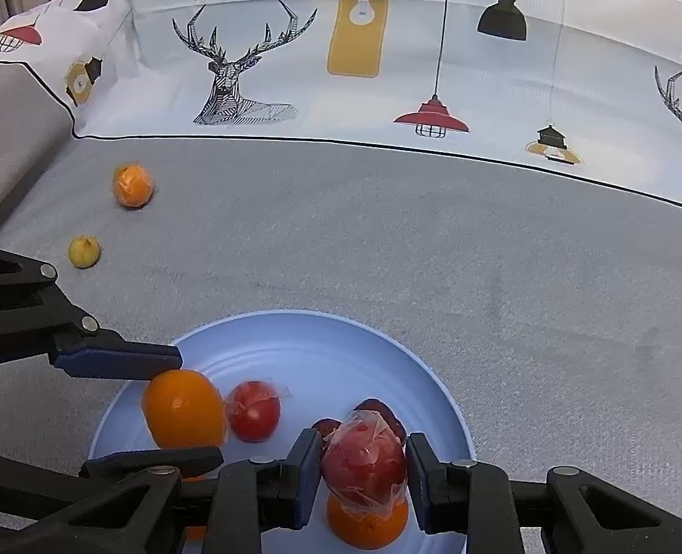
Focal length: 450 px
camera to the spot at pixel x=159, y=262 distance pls 347 mm
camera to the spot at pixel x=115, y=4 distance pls 518 mm
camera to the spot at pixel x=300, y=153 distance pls 448 mm
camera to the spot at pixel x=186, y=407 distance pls 173 mm
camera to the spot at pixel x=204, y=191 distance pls 412 mm
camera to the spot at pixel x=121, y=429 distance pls 226 mm
